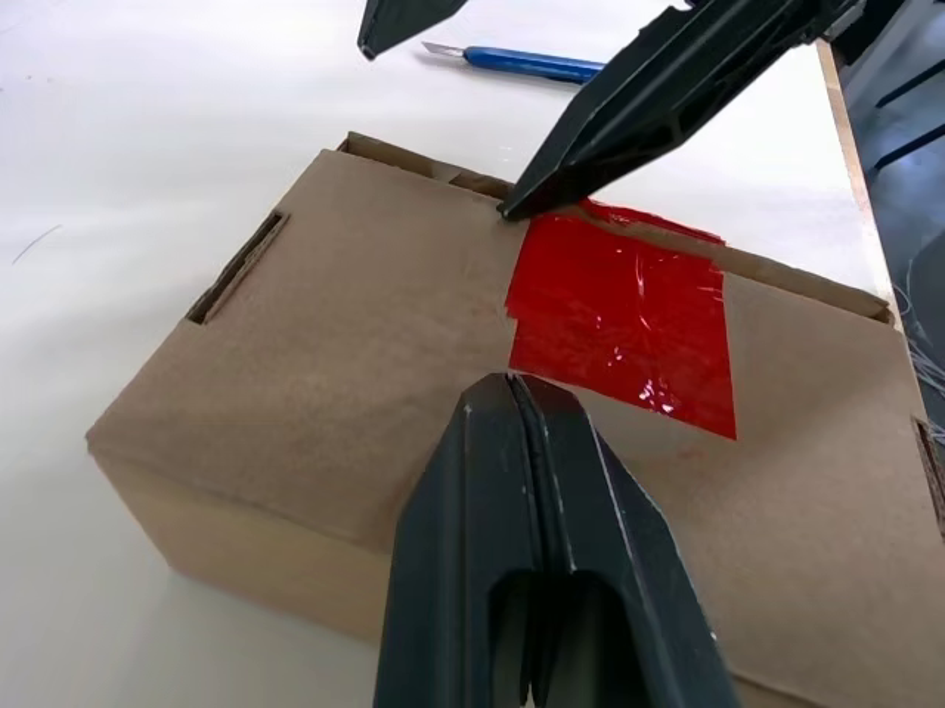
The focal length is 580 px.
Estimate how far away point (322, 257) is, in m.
0.116
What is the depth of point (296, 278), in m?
0.111
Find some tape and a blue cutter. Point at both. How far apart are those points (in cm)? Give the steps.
Tape: pixel (620, 317), depth ≈ 12.1 cm
Blue cutter: pixel (517, 61), depth ≈ 28.8 cm
Gap across the image ≈ 14.0 cm
Depth gap = 28.8 − 12.1 = 16.7 cm
Straight-line distance = √(gap across the image² + depth gap²) = √(14.0² + 16.7²) = 21.8 cm
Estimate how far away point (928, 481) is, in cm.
10.5
